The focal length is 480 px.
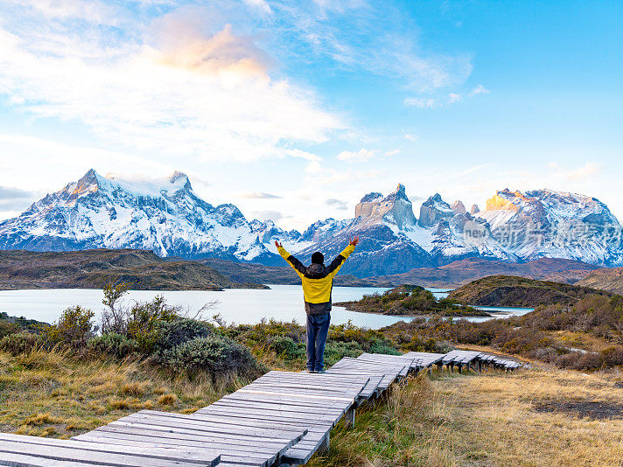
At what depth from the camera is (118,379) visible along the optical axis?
9.06 metres

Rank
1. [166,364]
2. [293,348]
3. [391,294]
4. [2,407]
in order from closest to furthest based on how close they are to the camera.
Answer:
[2,407] < [166,364] < [293,348] < [391,294]

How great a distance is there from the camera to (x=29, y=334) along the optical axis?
1122 cm

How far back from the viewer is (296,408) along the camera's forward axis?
6.33 meters

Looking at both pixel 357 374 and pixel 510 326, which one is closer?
pixel 357 374

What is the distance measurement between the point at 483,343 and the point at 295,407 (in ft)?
97.5

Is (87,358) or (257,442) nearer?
(257,442)

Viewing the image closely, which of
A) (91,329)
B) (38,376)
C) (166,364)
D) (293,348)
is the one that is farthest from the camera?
(293,348)

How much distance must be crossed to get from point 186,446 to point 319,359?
485cm

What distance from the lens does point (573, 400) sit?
1130 cm

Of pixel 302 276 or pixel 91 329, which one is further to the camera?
pixel 91 329

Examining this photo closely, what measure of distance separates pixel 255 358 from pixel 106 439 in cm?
716

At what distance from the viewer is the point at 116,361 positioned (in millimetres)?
10576

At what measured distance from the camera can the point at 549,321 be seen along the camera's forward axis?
123ft

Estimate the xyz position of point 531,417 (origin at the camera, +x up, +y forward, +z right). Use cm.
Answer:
(-350, 919, 418)

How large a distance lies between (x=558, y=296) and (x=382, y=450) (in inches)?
3075

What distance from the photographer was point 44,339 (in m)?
10.9

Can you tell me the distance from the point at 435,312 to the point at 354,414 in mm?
58277

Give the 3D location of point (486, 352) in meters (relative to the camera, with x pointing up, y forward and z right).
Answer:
(-6.89, 27.81, 10.09)

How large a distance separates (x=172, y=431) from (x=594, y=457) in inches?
223

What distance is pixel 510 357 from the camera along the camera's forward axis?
86.1 feet

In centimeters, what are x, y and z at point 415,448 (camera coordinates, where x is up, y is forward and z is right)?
(-293, 658, 141)

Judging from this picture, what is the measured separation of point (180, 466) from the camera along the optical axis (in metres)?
3.73
